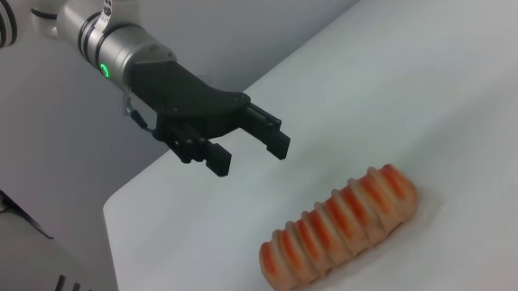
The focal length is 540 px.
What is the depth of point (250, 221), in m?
0.576
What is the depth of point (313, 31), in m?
0.935
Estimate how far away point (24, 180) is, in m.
0.870
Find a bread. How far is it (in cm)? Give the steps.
Pixel: (359, 214)
Edges: (264, 277), (409, 181)
Apparent size = √((409 - 264)² + (277 - 181)²) = 174 px
Real size ≈ 14.0 cm
Depth = focal length · real size / apparent size = 540 · 14.0 / 174 = 43.4 cm
